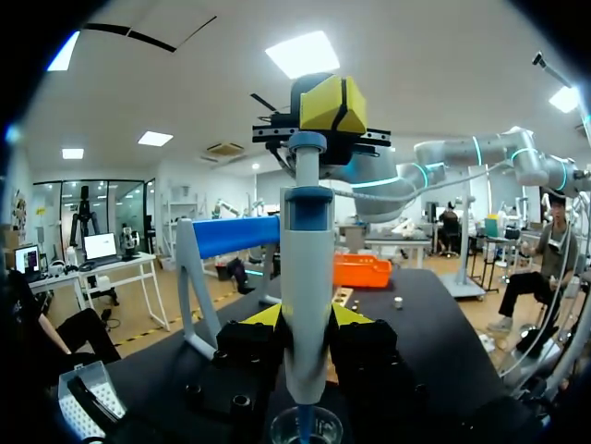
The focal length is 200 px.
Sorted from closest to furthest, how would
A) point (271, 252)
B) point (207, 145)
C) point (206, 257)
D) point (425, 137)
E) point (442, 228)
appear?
point (206, 257)
point (271, 252)
point (425, 137)
point (207, 145)
point (442, 228)

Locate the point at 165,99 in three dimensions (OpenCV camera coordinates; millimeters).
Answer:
(-1800, -1705, 1609)

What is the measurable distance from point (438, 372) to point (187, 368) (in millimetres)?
455

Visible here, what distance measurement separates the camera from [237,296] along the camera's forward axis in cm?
242.7

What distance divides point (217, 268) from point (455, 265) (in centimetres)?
441.1

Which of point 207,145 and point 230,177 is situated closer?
point 207,145

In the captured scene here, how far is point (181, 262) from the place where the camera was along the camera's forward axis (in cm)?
28.8

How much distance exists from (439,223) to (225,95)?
5.077 metres

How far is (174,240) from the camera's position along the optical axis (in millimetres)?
3874

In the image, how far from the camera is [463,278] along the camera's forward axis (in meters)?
1.883

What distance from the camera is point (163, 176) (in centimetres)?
373.6

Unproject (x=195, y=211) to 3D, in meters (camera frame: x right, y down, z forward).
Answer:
(-2.867, -0.525, 4.547)

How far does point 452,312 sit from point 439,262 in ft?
12.719

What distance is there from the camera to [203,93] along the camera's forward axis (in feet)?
5.849

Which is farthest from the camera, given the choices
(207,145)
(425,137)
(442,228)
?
(442,228)

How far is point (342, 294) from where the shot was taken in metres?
0.437

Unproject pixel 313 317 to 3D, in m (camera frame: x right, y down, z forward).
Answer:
(0.004, 0.041, 0.088)

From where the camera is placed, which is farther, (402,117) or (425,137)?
(425,137)

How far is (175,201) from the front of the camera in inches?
156.31

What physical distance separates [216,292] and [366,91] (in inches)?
136.60

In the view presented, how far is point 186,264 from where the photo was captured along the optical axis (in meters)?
0.279

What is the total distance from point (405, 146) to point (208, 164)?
506.4cm

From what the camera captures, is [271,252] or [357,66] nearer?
[271,252]
